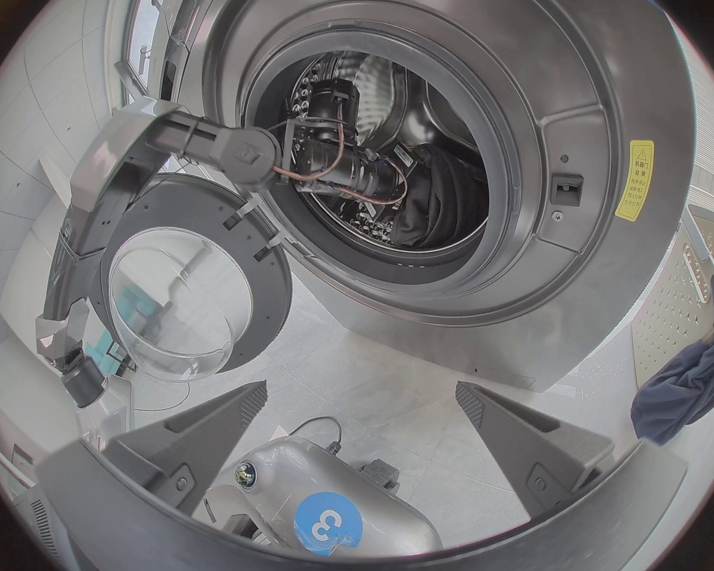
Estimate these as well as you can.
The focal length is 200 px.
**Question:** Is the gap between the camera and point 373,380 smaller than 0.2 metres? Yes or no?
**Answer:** no

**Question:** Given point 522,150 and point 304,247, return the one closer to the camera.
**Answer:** point 522,150

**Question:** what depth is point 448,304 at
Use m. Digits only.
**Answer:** 0.269

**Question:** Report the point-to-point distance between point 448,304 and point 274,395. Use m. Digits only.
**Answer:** 0.671

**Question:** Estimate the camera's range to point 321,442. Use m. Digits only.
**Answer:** 0.481

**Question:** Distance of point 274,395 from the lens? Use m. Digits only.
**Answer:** 0.647

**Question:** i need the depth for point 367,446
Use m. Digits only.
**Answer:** 0.432

